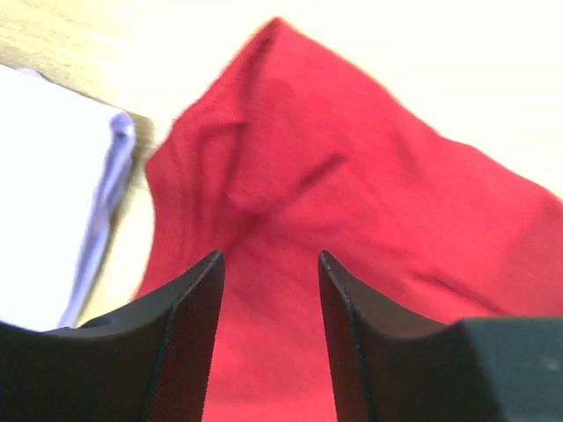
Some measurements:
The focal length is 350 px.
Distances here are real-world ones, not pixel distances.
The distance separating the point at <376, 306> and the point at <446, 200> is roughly 12.8 cm.
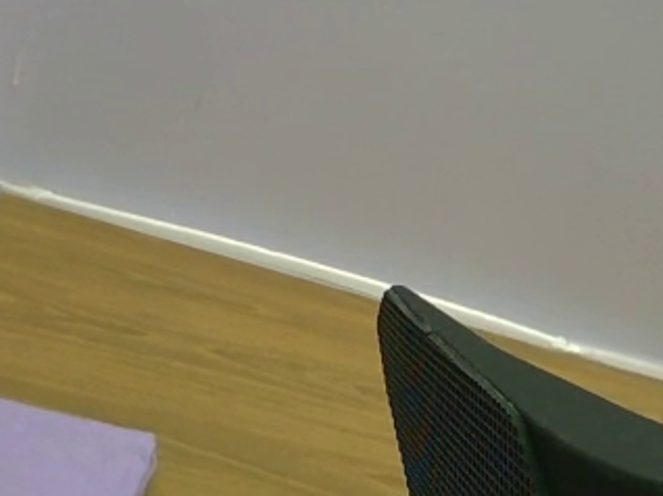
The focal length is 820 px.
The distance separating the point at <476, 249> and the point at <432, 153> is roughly 11.1 cm.
